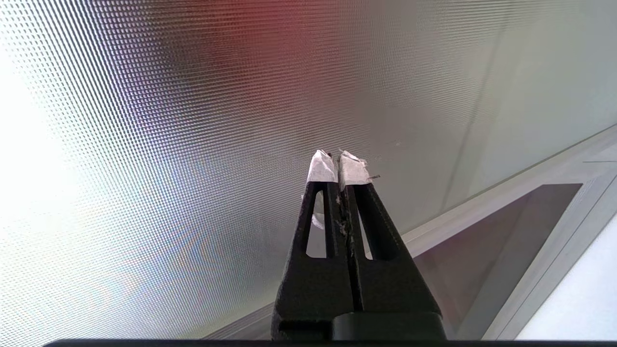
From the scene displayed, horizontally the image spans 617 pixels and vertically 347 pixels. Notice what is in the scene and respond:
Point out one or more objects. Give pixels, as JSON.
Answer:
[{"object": "dotted glass panel", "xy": [144, 121]}]

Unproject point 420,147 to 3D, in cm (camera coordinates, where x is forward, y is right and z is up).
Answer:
(35.3, 13.0, 3.0)

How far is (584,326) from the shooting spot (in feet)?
1.609

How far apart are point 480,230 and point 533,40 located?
10.22 inches

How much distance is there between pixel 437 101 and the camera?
1.083ft

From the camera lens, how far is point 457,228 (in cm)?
44.1

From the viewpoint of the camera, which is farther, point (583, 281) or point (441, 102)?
point (583, 281)

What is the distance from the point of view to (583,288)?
485mm

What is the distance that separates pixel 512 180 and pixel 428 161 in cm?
13.8

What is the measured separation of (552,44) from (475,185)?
0.175 m

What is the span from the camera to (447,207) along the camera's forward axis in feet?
1.378

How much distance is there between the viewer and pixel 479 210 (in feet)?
1.408

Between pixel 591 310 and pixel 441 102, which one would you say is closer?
pixel 441 102

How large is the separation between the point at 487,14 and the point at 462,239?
0.302m

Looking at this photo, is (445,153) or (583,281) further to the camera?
(583,281)

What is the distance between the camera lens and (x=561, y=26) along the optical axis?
29.4 cm

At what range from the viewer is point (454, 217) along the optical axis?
1.424 ft

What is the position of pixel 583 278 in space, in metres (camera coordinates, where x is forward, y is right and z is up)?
(0.487, 0.443, -0.167)
